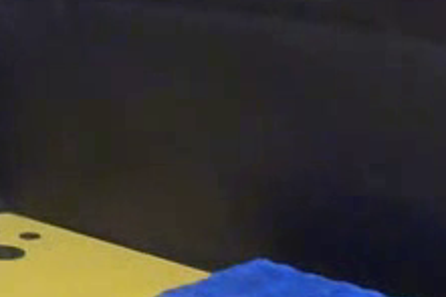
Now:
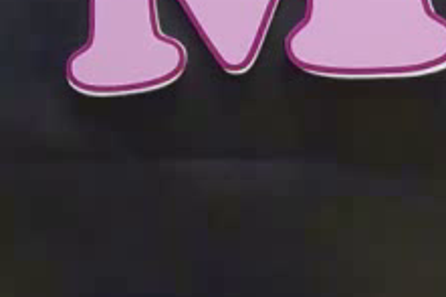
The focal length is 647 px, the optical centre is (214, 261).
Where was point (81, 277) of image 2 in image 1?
[308, 164]
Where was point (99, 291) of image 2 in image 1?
[326, 184]
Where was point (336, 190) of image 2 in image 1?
out of view
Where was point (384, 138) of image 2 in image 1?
out of view
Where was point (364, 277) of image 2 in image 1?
out of view
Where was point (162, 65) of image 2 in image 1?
out of view
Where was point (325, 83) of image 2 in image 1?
out of view
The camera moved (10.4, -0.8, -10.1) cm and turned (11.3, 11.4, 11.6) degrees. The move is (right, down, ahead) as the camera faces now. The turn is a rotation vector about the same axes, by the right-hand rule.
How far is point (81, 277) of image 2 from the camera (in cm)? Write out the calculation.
Same point in image 1: (308, 164)
Lens distortion: too large to triangulate
Estimated depth ~ 69.8 cm
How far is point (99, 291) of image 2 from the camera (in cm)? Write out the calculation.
Same point in image 1: (326, 184)
Lens distortion: too large to triangulate
Estimated depth ~ 69.6 cm
